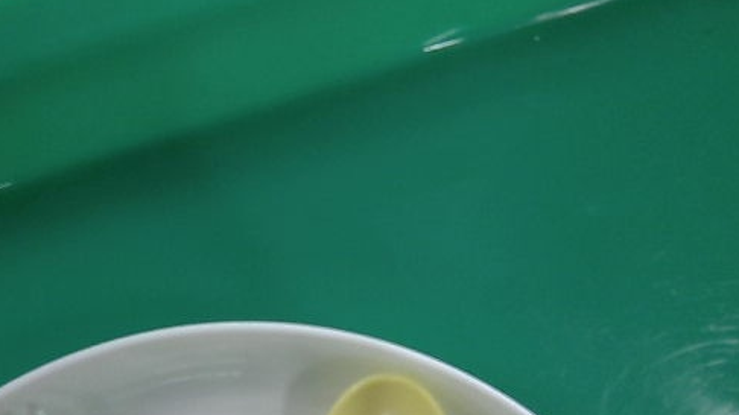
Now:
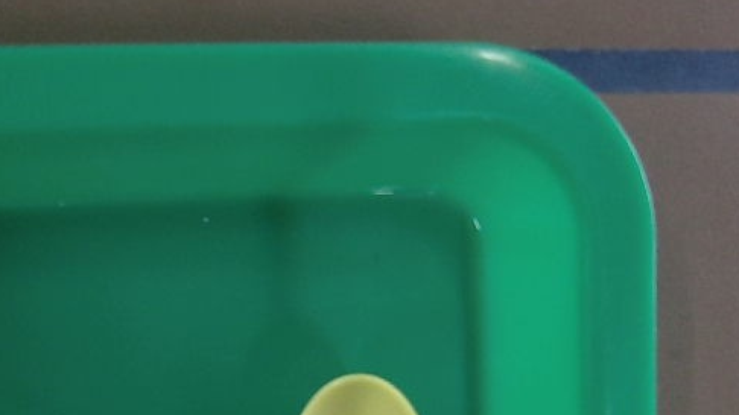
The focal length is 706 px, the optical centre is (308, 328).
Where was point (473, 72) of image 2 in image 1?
out of view
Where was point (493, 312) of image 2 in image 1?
out of view
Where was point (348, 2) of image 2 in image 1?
out of view
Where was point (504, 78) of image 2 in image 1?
out of view
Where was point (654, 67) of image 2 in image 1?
out of view
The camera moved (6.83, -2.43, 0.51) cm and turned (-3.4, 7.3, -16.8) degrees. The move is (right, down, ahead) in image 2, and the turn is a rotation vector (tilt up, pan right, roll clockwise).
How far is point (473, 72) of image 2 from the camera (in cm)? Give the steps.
In image 1: out of view, so can't triangulate
Depth by eye ≈ 12.8 cm
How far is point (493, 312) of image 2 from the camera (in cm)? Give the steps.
In image 1: out of view, so can't triangulate
Depth by eye ≈ 16.1 cm
